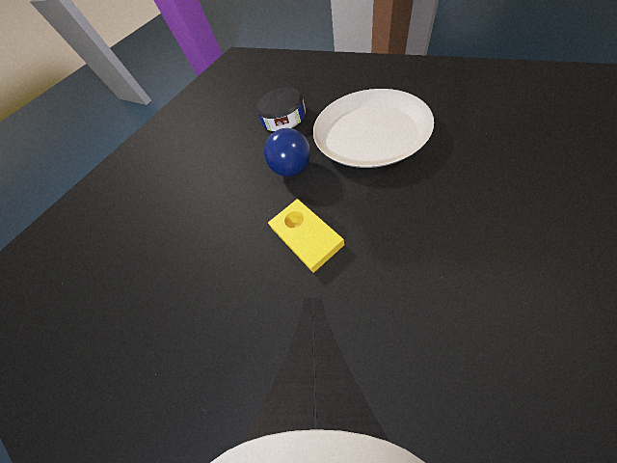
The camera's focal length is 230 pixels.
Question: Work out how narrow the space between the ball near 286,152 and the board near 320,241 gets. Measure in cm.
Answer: 4.1 cm

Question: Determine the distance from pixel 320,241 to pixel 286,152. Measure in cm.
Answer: 12.6 cm

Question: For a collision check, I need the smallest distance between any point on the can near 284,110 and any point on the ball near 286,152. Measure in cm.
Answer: 6.1 cm

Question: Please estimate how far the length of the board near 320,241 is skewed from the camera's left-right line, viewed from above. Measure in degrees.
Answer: 50°

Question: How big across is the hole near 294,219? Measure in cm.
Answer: 2.6 cm

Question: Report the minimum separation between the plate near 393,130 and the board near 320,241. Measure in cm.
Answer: 7.7 cm

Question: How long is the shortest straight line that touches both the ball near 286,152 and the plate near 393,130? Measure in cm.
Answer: 1.4 cm

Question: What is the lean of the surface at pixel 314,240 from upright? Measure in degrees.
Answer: 90°

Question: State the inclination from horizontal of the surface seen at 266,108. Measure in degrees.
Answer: 1°

